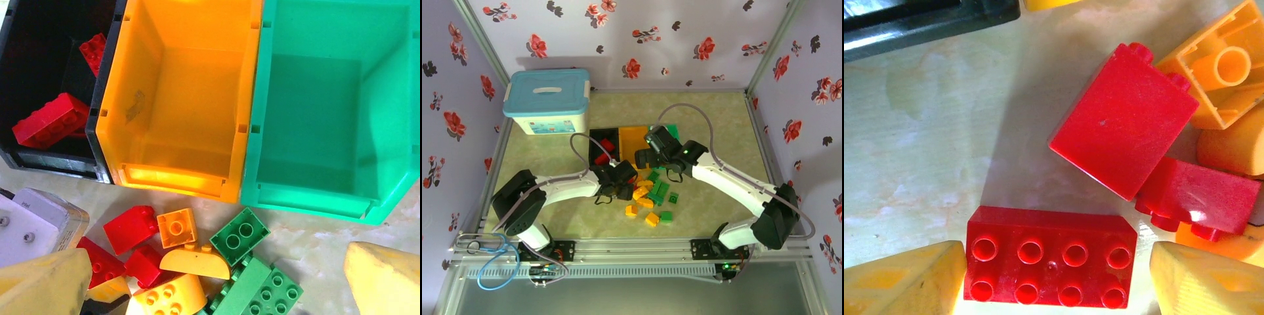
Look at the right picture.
Q: Side offset from my fingertips to the red lego located at column 1050, row 252?
A: Left: 0.2 centimeters
Q: Tell me whether the red lego located at column 1050, row 252 is above or below the gripper axis in the wrist view, and how far.
A: Down: 0.4 centimeters
